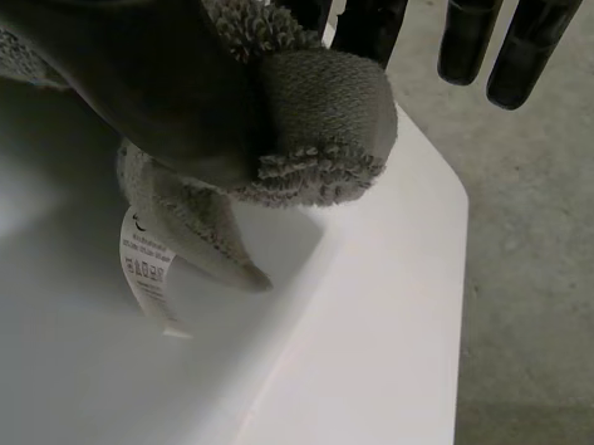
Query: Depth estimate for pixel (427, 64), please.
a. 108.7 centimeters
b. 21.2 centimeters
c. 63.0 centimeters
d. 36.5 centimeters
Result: c. 63.0 centimeters
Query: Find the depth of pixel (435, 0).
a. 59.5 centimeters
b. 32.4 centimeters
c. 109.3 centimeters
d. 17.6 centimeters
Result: a. 59.5 centimeters
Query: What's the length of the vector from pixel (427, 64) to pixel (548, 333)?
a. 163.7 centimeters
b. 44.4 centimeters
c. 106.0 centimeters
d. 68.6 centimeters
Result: b. 44.4 centimeters
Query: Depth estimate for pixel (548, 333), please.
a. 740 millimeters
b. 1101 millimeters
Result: a. 740 millimeters
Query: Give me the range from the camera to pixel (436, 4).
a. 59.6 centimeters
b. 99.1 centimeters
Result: a. 59.6 centimeters
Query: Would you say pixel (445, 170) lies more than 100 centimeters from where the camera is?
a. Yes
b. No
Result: b. No
